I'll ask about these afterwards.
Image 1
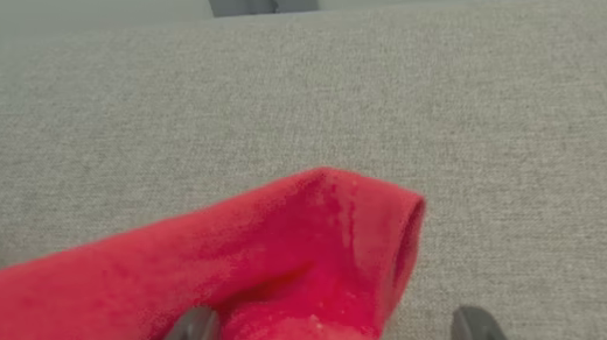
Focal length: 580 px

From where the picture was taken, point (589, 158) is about 185 mm away.
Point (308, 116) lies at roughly 223 mm from the camera.
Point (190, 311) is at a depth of 96 mm.
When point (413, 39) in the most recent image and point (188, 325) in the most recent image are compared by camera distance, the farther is point (413, 39) in the most recent image.
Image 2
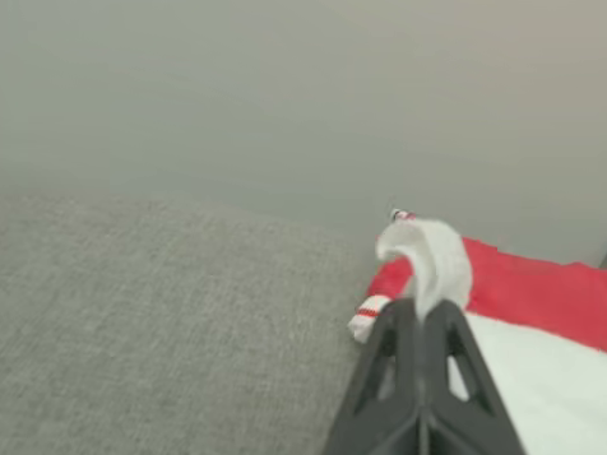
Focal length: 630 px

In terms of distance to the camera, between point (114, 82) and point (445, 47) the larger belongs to point (114, 82).
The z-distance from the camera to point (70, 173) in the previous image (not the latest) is 217 mm.
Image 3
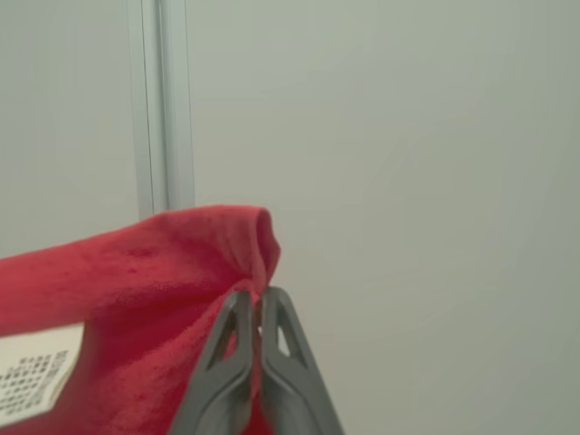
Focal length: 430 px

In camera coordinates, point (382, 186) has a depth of 498 mm.
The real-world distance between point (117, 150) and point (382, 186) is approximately 325 mm.
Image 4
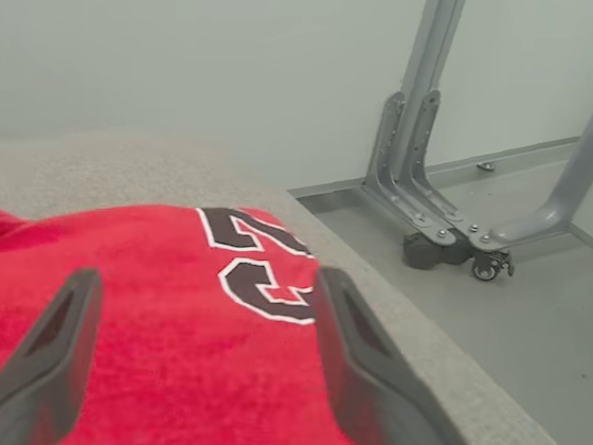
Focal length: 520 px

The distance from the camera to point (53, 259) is 194 mm.
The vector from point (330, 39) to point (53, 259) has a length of 682 mm.
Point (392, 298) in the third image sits 487 mm from the camera.
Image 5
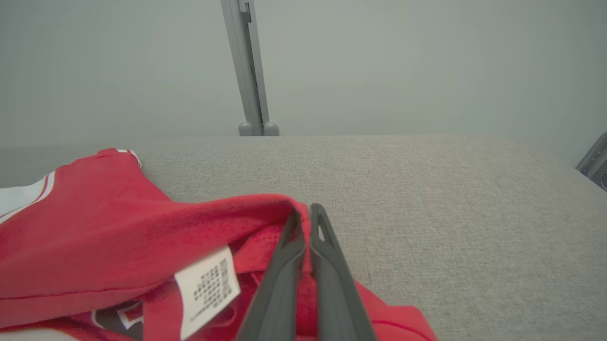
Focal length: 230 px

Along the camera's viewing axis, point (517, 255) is 174 mm out.
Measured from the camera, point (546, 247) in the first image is 161 mm away.
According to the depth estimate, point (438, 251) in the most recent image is 177 mm from the camera.
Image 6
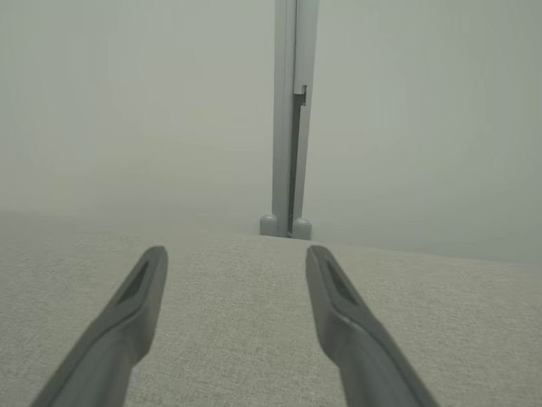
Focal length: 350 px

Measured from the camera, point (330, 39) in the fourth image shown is 797 mm away.
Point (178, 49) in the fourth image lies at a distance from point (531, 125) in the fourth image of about 747 mm.
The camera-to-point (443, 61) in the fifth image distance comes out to 523 mm.
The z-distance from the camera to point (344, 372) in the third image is 484 mm.
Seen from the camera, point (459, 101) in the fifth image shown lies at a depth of 580 mm.
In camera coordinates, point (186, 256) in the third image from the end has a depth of 209 mm.
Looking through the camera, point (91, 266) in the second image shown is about 229 mm away.
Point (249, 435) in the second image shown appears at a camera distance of 171 mm.
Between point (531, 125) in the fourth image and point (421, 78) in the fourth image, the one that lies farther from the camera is point (531, 125) in the fourth image.
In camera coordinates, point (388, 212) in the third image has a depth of 495 mm.
